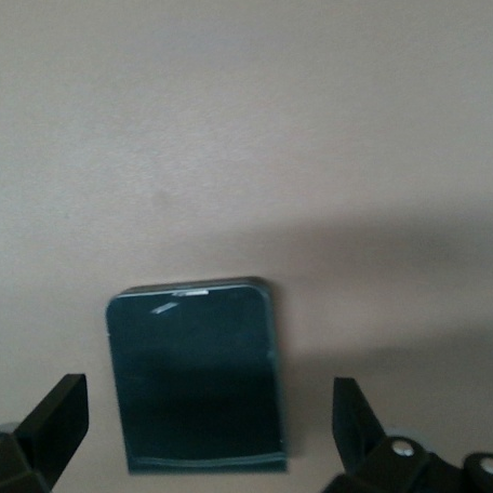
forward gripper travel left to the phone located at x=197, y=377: 18 millimetres
